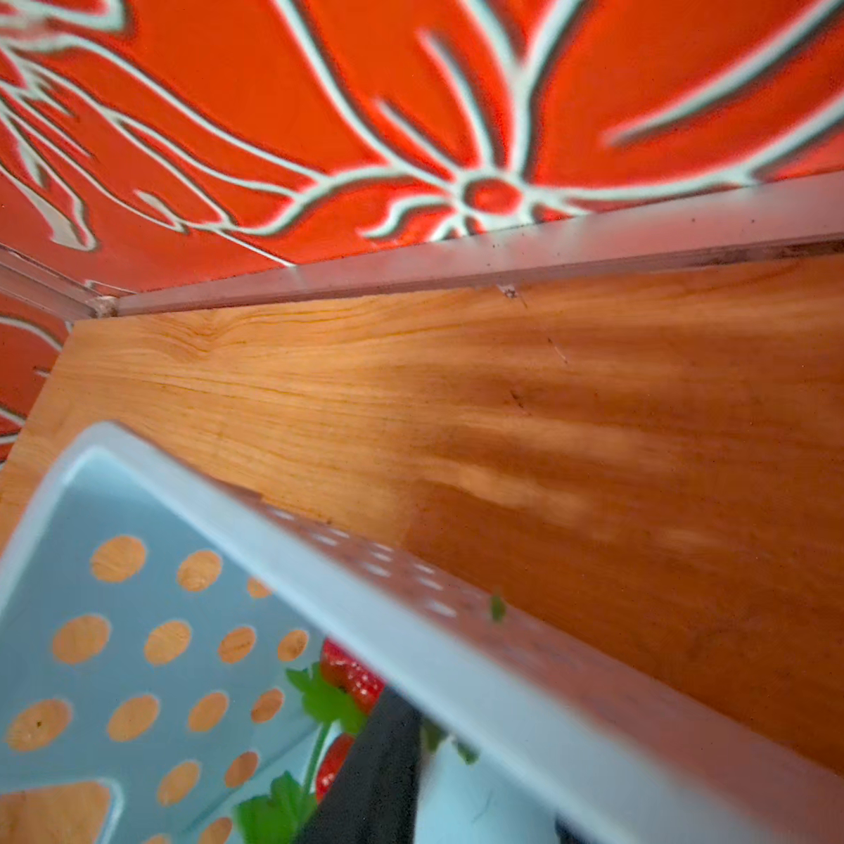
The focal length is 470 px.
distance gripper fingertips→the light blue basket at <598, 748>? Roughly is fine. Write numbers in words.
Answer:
six centimetres
